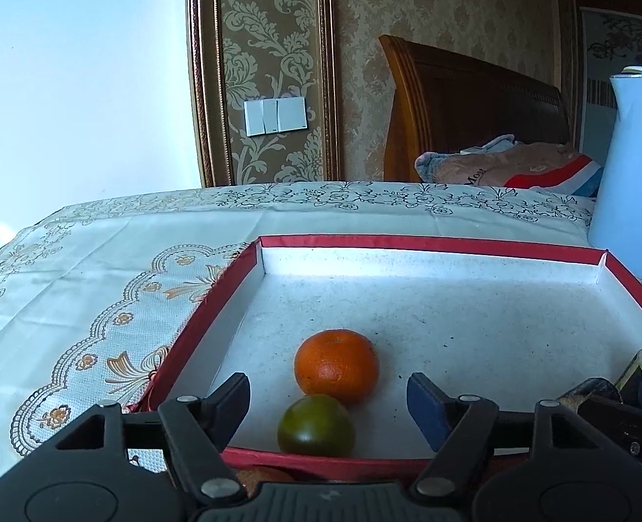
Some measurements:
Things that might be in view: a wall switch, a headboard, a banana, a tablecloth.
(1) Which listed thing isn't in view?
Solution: Banana
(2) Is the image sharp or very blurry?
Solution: Fairly sharp
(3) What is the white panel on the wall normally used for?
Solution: Switching lights on and off
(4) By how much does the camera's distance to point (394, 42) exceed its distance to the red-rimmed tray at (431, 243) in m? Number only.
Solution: 0.764
